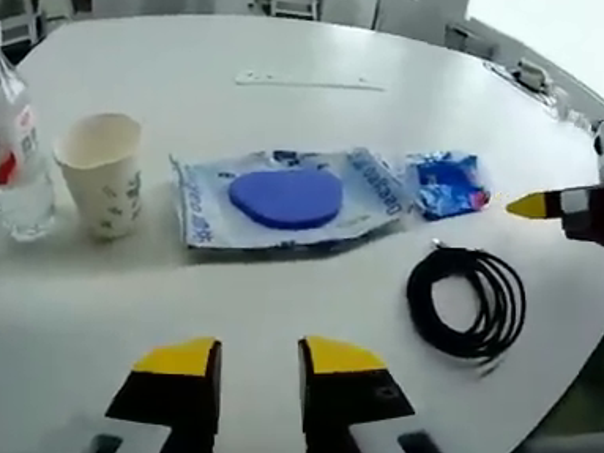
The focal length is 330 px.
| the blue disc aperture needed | 4.0 inches |
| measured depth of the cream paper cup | 7.9 inches |
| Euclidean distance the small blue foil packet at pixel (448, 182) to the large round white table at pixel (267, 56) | 17.6 inches |
